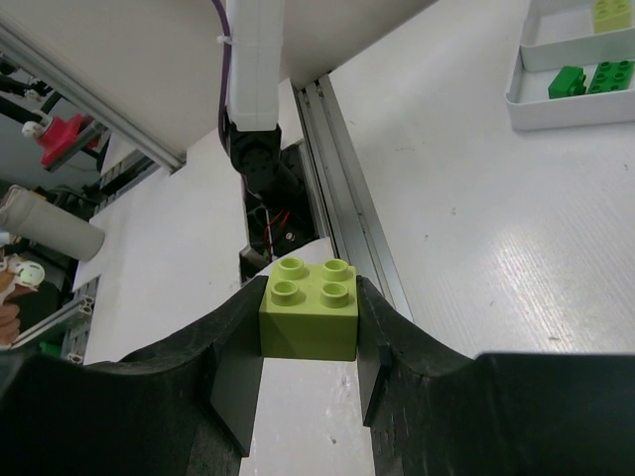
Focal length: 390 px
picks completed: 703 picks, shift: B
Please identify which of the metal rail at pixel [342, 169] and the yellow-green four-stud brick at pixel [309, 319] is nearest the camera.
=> the yellow-green four-stud brick
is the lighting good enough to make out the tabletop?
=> Yes, the tabletop is brightly lit and even small specks on it are visible.
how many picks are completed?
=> 703 picks
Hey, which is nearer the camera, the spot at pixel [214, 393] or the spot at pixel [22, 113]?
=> the spot at pixel [214, 393]
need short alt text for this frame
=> A black two-finger gripper holds a yellow-green toy brick above a white table with a tray of bricks at the upper right.
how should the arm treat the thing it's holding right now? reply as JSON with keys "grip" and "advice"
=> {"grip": "firm but moderate", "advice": "keep the jaws square on the sides and lower it gently before opening"}
